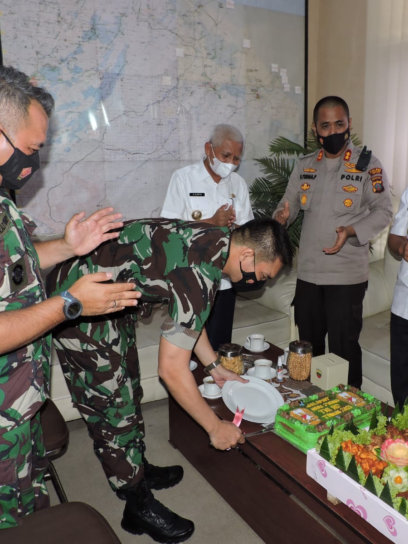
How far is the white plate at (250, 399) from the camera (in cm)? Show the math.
Edges: (222, 399), (283, 399)
Actual size ≈ 24.5 cm
Size in the image = 283 − 222 = 61 px
Focal length ≈ 480 px
Depth = focal length × actual size / size in the image = 480 × 24.5 / 61 = 192.8 cm
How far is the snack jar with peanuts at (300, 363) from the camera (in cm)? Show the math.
Edges: (300, 340), (296, 380)
Actual size ≈ 17.4 cm
Size in the image = √((300 − 296)² + (380 − 340)²) = 40 px
Depth = focal length × actual size / size in the image = 480 × 17.4 / 40 = 208.8 cm
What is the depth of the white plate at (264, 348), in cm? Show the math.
Edges: (243, 344), (268, 348)
Actual size ≈ 13.3 cm
Size in the image = √((268 − 243)² + (348 − 344)²) = 25 px
Depth = focal length × actual size / size in the image = 480 × 13.3 / 25 = 255.4 cm
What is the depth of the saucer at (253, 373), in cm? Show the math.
Edges: (245, 373), (276, 374)
Actual size ≈ 13.6 cm
Size in the image = √((276 − 245)² + (374 − 373)²) = 31 px
Depth = focal length × actual size / size in the image = 480 × 13.6 / 31 = 210.6 cm
